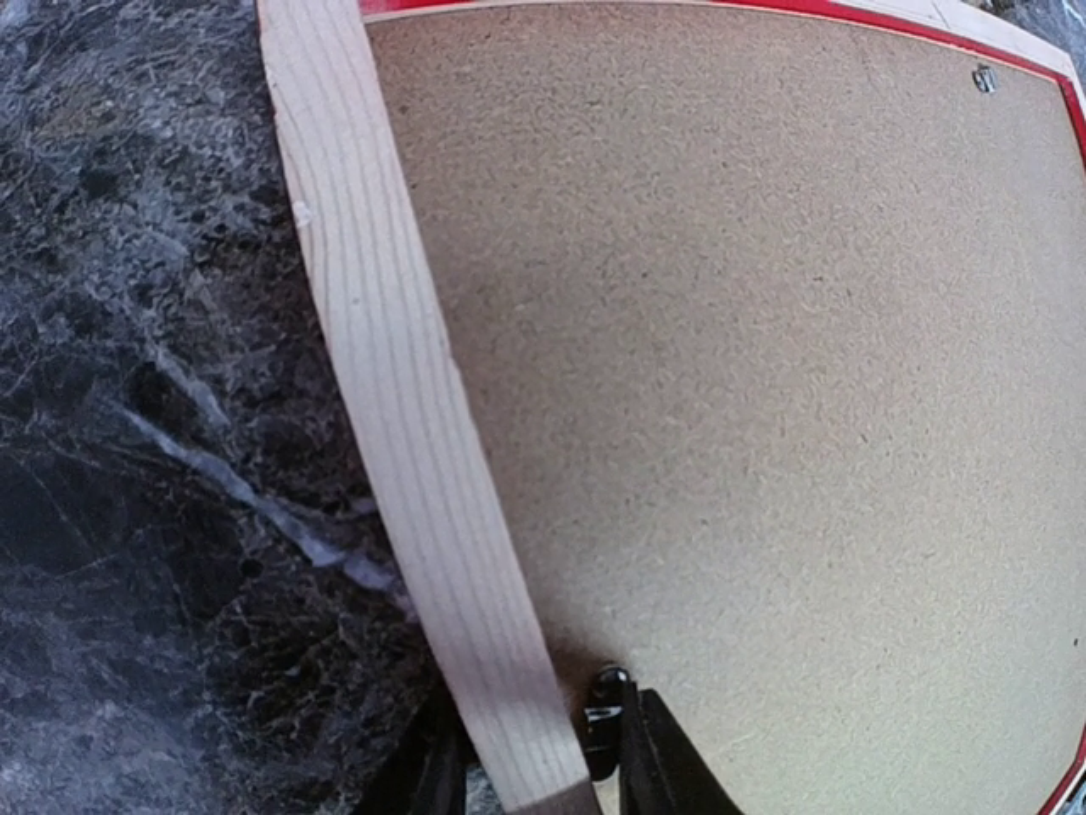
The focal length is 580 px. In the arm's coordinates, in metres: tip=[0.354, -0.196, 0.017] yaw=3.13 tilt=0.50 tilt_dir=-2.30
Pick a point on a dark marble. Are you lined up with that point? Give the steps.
Dark marble: pixel (212, 649)
Where the gripper would land: (542, 718)
Error right in the image ≈ -0.055 m
Error up in the image ≈ 0.015 m
Image right, in the arm's axes = (cos(yaw), sin(yaw)) = (cos(3.13), sin(3.13)) = (-1.000, 0.012)
Image up, in the arm's axes = (-sin(yaw), cos(yaw)) = (-0.012, -1.000)
Move = error right × image right + error up × image up = -0.055 × (-1.000, 0.012) + 0.015 × (-0.012, -1.000) = (0.055, -0.016) m
Goal = tip + move = (0.354, -0.196) + (0.055, -0.016) = (0.409, -0.212) m
Distance to move = √(0.055² + (-0.016)²) = 0.057 m
Lined up (within 0.02 m)? 0.057 ≥ 0.02, so no
